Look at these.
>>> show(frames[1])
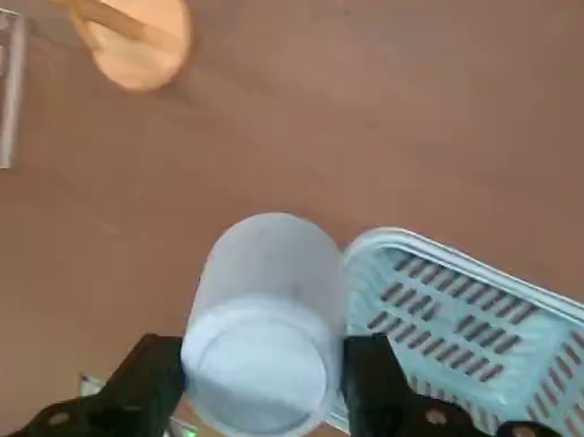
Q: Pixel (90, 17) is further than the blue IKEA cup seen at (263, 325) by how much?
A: Depth difference is 14.2 in.
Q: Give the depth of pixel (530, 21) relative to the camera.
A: Close to 18.1 in.
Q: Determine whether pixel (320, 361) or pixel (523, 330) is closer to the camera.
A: Pixel (320, 361) is closer to the camera.
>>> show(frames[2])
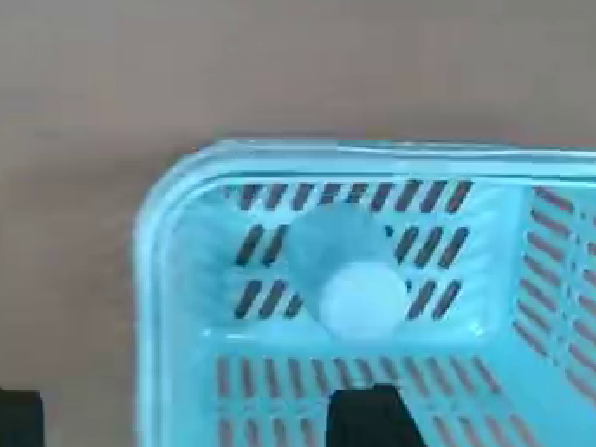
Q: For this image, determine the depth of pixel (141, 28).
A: I'd say 16.4 in.
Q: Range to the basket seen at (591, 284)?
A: The depth is 16.4 in.
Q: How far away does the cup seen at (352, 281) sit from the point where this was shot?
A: I'd estimate 15.6 in.
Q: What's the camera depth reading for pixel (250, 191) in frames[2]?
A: The depth is 18.1 in.
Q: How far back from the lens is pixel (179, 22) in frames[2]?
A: Roughly 16.5 in.
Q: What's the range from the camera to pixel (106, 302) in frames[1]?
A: About 25.6 in.
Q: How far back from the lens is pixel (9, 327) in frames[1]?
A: The camera is 27.8 in from pixel (9, 327) in frames[1].
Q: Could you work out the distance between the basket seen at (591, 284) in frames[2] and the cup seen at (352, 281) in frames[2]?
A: Around 5.7 in, point to point.
